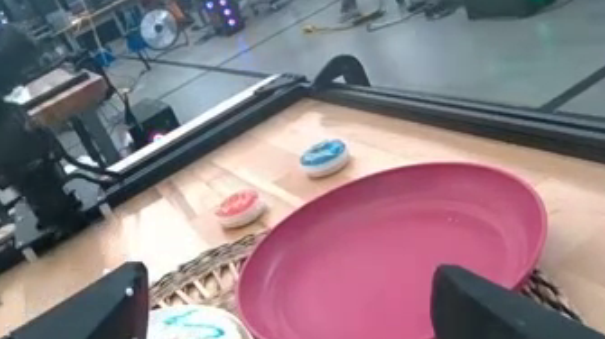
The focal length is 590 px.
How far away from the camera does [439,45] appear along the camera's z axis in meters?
3.508

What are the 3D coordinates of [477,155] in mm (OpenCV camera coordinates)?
(142, -10, 502)

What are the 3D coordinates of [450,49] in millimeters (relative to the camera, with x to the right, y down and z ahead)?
(807, -659, 3397)

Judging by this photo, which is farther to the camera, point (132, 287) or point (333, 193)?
point (333, 193)

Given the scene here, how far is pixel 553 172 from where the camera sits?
0.440 metres

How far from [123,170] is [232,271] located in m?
0.366

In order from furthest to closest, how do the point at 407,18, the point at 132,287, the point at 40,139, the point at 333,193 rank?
the point at 407,18 > the point at 40,139 > the point at 333,193 > the point at 132,287

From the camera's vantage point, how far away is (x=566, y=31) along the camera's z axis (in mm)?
3071

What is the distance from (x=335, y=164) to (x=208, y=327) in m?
0.263

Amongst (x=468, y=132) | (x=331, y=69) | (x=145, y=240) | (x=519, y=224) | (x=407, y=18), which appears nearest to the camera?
(x=519, y=224)

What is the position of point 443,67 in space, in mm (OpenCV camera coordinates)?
(722, -526, 3191)

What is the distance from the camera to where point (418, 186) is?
44.9 cm

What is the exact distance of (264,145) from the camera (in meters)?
0.720

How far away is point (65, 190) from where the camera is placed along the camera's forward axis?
0.714 meters

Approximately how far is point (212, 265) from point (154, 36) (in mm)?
3743

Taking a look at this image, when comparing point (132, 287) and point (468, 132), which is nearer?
point (132, 287)

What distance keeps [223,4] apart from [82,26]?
38.10 inches

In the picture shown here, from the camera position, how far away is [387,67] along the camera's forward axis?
131.13 inches

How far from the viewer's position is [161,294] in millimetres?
483

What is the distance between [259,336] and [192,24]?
3.964 metres

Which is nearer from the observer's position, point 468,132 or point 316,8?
point 468,132

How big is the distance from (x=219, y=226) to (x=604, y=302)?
1.138 ft

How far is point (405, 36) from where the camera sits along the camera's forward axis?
368.1 centimetres
